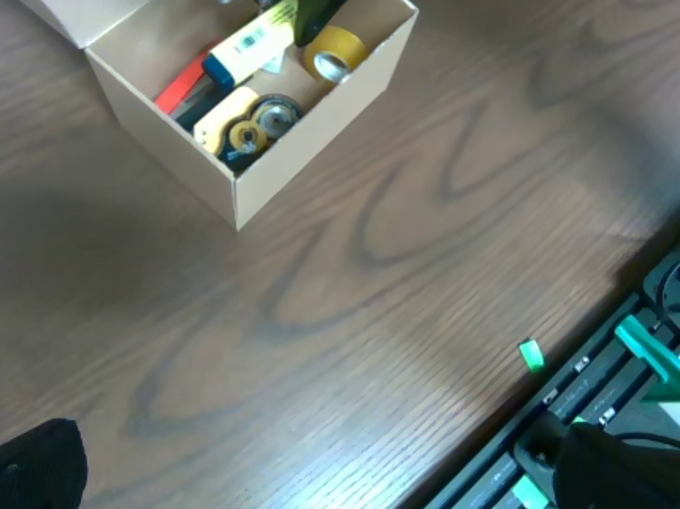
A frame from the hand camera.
what correction lines the end effector up with the yellow tape roll near column 335, row 53? horizontal and vertical
I need it in meters. 0.015 metres to the right and 0.045 metres up.
Please state the horizontal and vertical adjustment that aligns the gripper's axis with the yellow highlighter near column 265, row 37. I need it in meters. The offset is 0.031 metres to the left and 0.060 metres up.
what's the forward distance to the yellow tape roll near column 335, row 53 from the fingertips along the gripper's pointing direction
I need it in meters. 0.374 metres from the fingertips.
